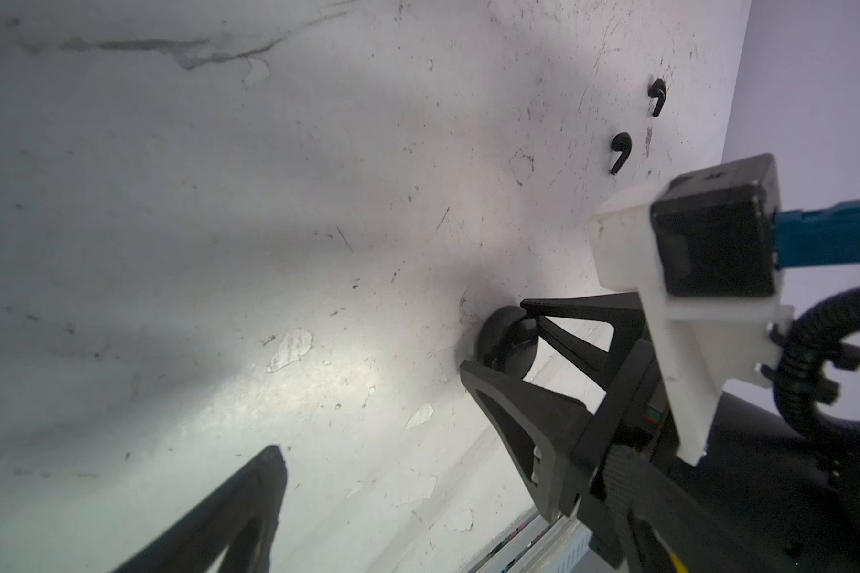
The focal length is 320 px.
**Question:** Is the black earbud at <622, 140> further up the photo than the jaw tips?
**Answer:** yes

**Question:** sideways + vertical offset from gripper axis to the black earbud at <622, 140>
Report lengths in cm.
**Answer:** right by 14.7, then up by 6.5

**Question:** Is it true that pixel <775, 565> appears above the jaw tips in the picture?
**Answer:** no

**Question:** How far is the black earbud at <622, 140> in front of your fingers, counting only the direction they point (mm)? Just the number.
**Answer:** 236

